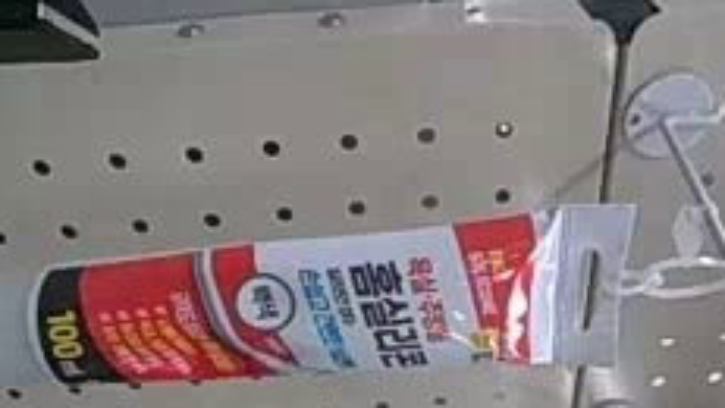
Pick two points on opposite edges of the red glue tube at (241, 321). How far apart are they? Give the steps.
True size ~ 3.6 cm
Edges: (238, 246), (244, 378)
Apparent size = sqrt((244 - 238)**2 + (378 - 246)**2) = 132 px
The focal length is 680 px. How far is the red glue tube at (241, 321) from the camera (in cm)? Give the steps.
Distance from the camera = focal length * true size / apparent size = 680 * 3.6 / 132 = 18.5 cm
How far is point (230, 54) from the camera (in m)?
0.234
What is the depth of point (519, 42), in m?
0.236
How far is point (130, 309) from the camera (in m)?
0.170
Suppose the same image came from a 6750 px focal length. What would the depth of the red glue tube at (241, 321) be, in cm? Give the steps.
Distance from the camera = focal length * true size / apparent size = 6750 * 3.6 / 132 = 184.1 cm
